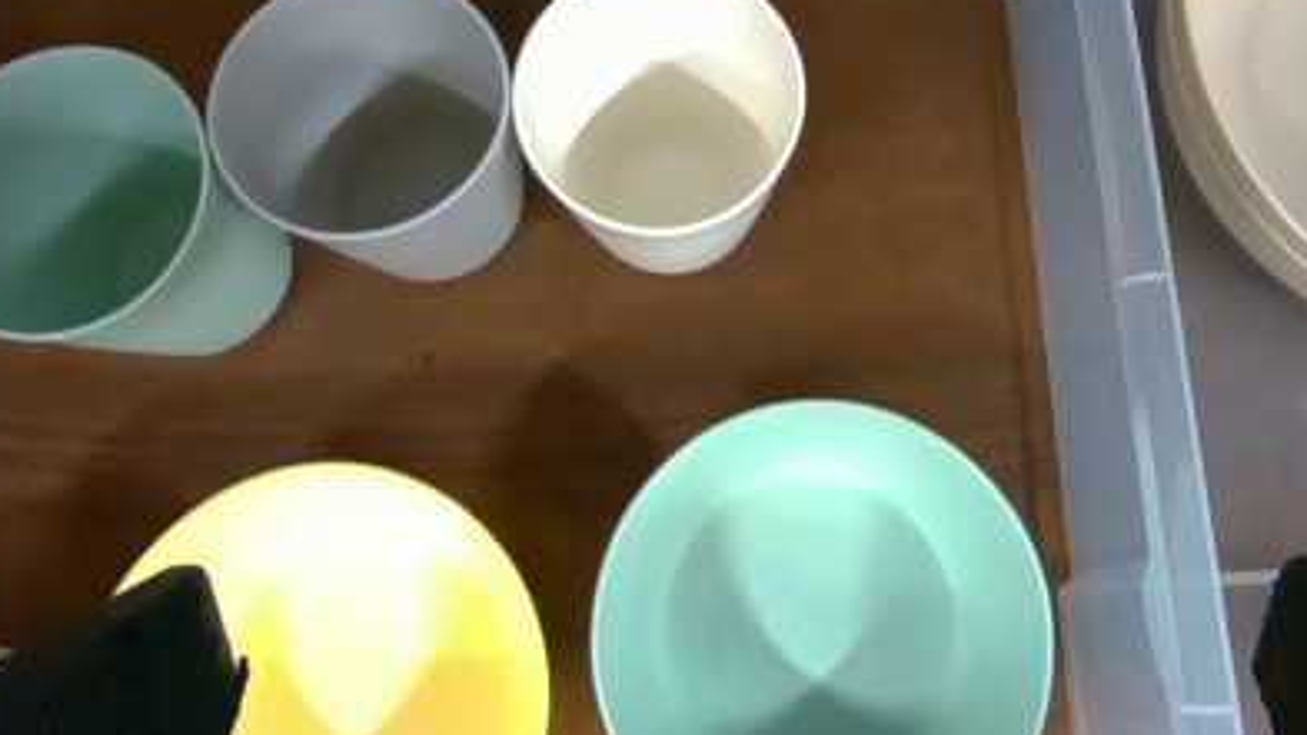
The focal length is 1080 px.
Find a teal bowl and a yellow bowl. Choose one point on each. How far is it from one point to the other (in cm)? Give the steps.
Teal bowl: at (826, 600), depth ≈ 32.6 cm
Yellow bowl: at (380, 620), depth ≈ 32.0 cm
Difference across the image ≈ 13.3 cm
Depth difference = 32.6 - 32.0 = 0.6 cm
Straight-line distance = √(difference across the image² + depth difference²) = √(13.3² + 0.6²) = 13.3 cm
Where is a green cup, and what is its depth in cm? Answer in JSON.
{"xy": [84, 241], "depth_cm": 32.4}
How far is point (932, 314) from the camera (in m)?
0.353
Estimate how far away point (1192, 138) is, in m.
0.317
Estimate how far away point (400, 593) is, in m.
0.322
